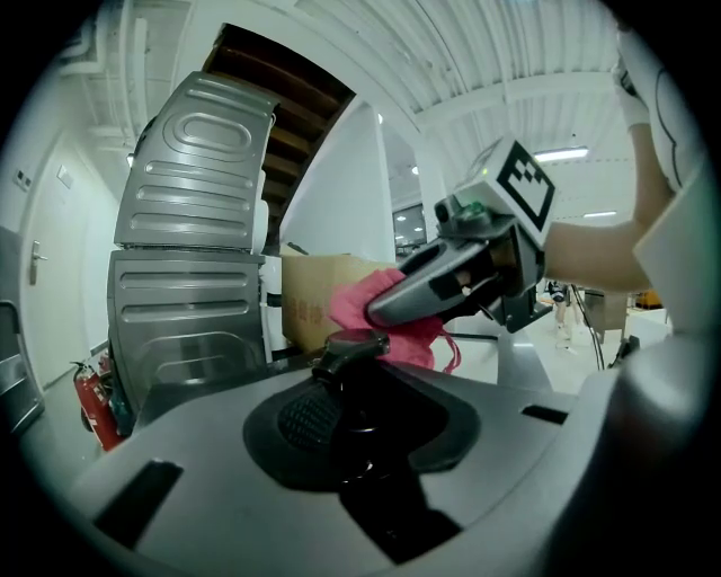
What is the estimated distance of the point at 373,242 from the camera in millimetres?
1190

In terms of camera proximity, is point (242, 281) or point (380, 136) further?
point (380, 136)

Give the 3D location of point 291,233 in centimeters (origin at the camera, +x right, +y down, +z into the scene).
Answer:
(-83.1, -62.2, 200.6)

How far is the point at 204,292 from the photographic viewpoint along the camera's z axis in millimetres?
422

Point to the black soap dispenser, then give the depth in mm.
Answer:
(356, 345), 89 mm

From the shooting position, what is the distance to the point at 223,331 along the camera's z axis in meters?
0.459

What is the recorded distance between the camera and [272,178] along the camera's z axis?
1557 mm

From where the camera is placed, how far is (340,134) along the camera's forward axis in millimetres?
1403

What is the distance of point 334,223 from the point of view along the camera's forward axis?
57.68 inches

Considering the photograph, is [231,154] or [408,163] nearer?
[231,154]

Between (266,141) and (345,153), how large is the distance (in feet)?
3.365

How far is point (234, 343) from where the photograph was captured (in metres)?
0.482

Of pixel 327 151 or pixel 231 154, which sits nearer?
pixel 231 154

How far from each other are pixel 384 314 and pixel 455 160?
3.259 meters

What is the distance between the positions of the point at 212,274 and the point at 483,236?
0.646m

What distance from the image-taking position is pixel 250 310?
0.535 metres

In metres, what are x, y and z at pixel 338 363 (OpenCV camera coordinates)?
(-0.009, 0.039, 0.078)

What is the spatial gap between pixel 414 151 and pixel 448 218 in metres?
2.347
